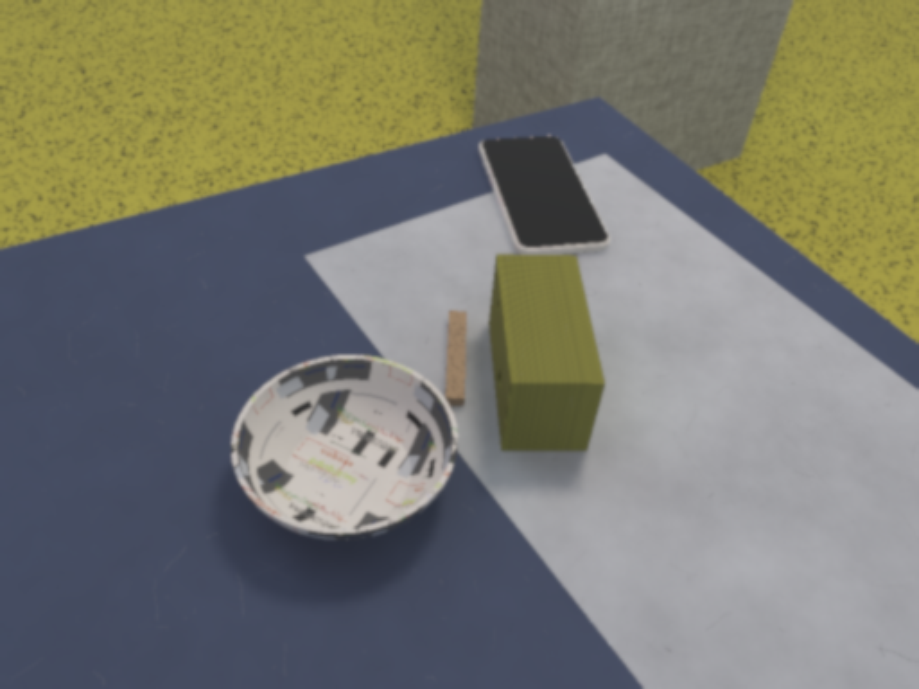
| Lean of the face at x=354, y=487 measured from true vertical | 90 deg |
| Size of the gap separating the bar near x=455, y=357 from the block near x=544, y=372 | 1.5 cm |
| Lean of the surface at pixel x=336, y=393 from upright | 40 deg |
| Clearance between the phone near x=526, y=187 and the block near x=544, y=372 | 6.8 cm |
